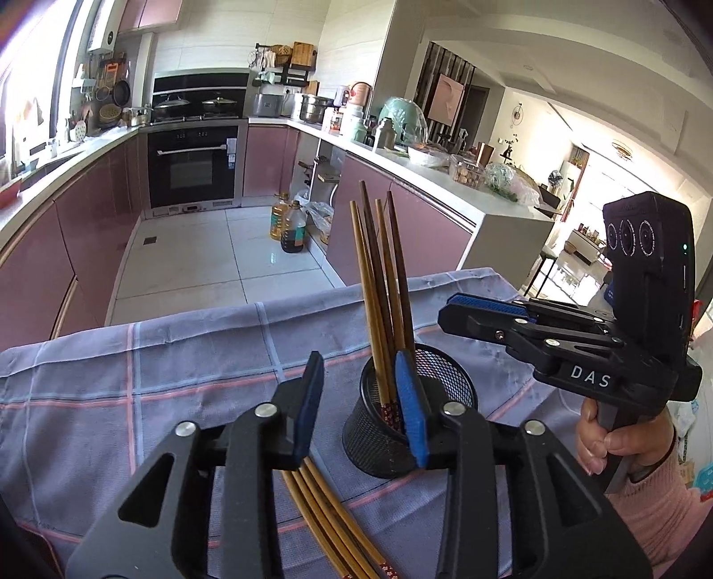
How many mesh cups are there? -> One
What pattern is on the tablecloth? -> It has a plaid pattern of pink and pale blue lines on a greyish-blue background.
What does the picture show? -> A black gripper's jaws reach toward a mesh cup of chopsticks on a cloth-covered table, with a hand holding another gripper on the right and a kitchen behind.
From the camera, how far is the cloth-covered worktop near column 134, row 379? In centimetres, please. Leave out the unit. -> 19.7
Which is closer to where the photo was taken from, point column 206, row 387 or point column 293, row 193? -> point column 206, row 387
